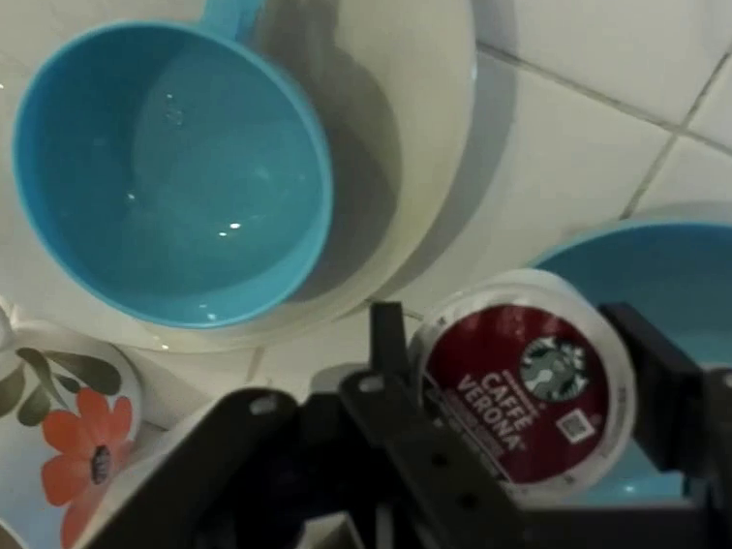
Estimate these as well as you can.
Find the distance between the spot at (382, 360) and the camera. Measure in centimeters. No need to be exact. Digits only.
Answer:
14
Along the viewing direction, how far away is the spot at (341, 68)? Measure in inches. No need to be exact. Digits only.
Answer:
10
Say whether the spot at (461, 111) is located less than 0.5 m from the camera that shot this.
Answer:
yes
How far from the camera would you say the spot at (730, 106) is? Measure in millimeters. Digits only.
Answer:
244
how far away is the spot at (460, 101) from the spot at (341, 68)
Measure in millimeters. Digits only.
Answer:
46
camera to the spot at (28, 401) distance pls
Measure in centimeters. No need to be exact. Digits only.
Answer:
28
